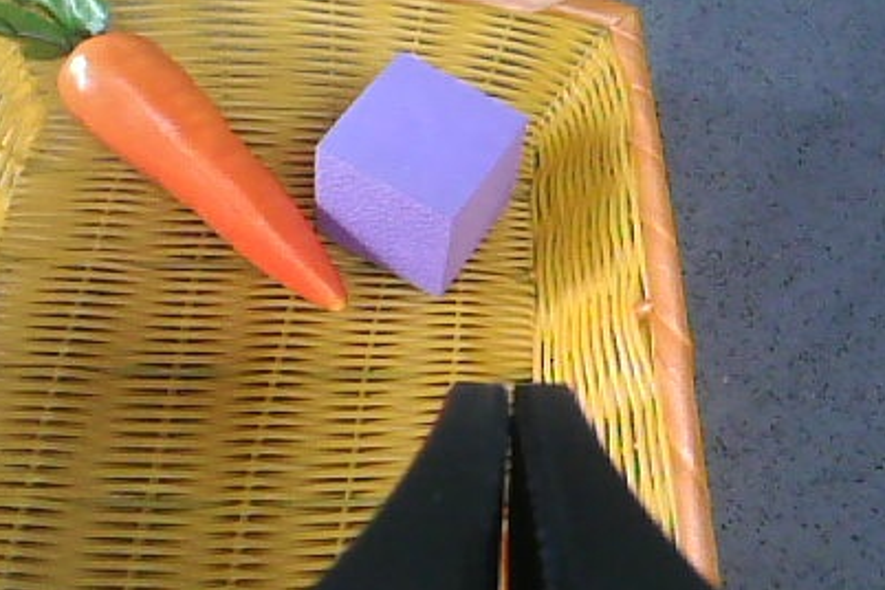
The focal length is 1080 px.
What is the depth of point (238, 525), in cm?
37.3
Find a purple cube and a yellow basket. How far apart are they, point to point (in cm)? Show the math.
Purple cube: pixel (419, 159), depth ≈ 39.9 cm
Yellow basket: pixel (97, 445), depth ≈ 38.0 cm
Gap across the image ≈ 14.9 cm
Depth gap = 39.9 - 38.0 = 1.9 cm
Straight-line distance = √(gap across the image² + depth gap²) = √(14.9² + 1.9²) = 15.0 cm
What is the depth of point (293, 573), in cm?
36.7
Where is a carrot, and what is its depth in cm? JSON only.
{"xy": [130, 93], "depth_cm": 40.4}
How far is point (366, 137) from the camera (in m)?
0.401
